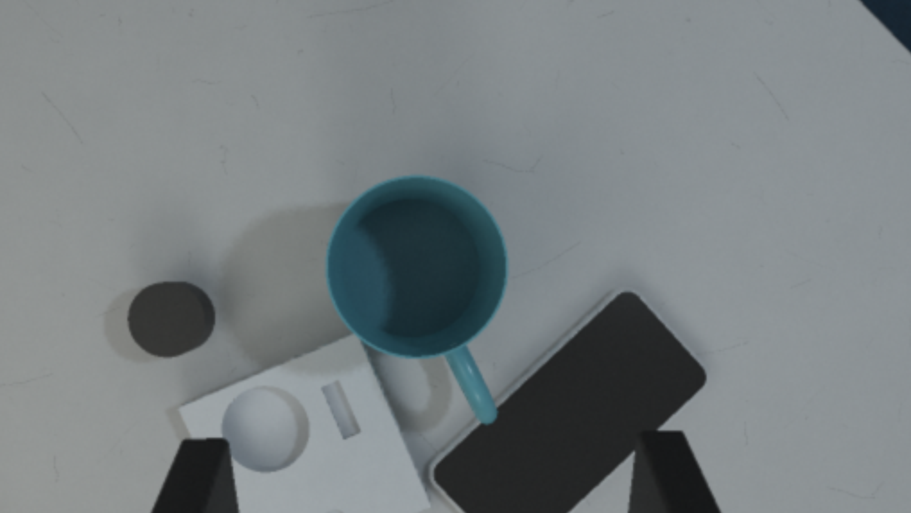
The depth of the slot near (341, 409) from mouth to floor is 0.6 cm.
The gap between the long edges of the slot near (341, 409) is 1.0 cm.
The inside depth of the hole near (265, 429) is 1.3 cm.
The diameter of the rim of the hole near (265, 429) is 4.4 cm.
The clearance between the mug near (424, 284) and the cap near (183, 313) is 6.5 cm.
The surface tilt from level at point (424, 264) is 0°.
